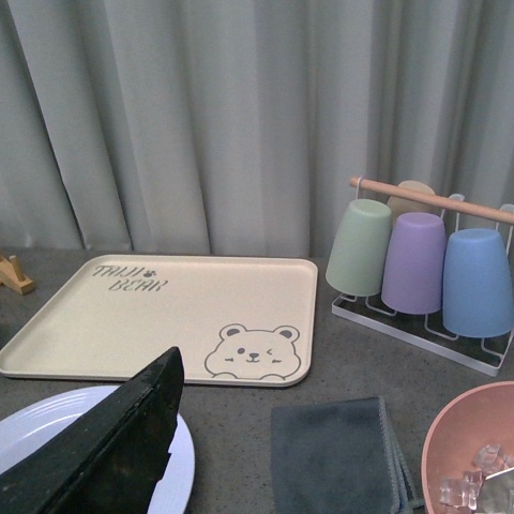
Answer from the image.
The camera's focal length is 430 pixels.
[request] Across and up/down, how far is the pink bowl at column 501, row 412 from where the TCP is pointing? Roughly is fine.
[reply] Roughly 0.15 m right and 0.23 m down.
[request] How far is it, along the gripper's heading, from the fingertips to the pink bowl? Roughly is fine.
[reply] It's 0.18 m.
